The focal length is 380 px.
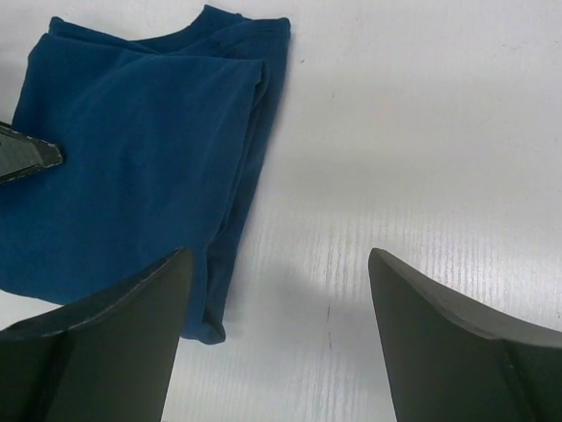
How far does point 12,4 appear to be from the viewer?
368mm

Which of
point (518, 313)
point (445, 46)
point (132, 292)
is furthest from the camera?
point (445, 46)

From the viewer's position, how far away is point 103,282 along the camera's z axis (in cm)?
24.4

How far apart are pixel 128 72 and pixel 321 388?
0.850 feet

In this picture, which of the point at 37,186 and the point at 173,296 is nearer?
the point at 173,296

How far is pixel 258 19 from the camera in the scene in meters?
0.275

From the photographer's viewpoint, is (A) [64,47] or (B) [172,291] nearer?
(B) [172,291]

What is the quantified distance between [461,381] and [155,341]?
0.079 metres

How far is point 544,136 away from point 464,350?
213 millimetres

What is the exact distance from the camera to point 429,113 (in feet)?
0.793

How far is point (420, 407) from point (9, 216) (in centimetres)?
30.4

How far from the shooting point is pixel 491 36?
0.245 meters

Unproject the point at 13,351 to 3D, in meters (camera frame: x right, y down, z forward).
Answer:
(-0.037, 0.020, 0.050)

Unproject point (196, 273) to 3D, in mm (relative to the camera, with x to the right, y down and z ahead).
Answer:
(-52, 38, 224)

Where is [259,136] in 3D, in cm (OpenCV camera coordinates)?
(-1.5, -5.2, 25.6)

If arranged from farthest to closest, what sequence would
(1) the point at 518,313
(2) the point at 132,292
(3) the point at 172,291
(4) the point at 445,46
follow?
(4) the point at 445,46, (1) the point at 518,313, (3) the point at 172,291, (2) the point at 132,292

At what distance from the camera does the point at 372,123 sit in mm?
251

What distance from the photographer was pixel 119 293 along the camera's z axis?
9.1cm

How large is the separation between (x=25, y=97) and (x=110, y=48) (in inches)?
3.06

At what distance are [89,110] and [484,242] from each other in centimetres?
29.0

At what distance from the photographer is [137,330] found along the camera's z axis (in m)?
0.091

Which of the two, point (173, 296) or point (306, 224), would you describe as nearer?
point (173, 296)

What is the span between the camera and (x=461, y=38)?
24.9 centimetres
